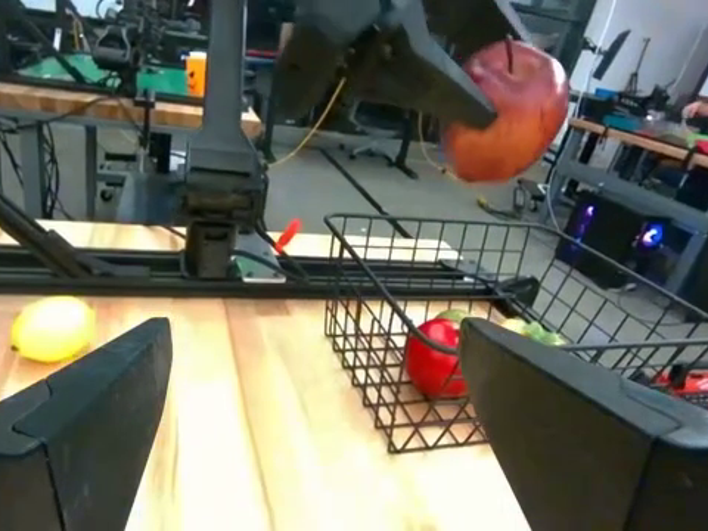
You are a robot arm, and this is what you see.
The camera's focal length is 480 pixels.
Prompt: Which would a tape measure from the camera show a bigger reading for, the toy lemon or the apple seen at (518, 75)?
Response: the toy lemon

Prompt: Would a rightward sideways sweep of the gripper, in the camera's view, be the direction that could clip the apple?
Response: yes

Prompt: Approaching the toy lemon to sweep it apart from the apple: come at it from the left or right, in camera terms?
Response: right

Prompt: With one ping from a sonar on the camera, would it pick up the echo off the toy lemon before the one off the apple?
Response: no

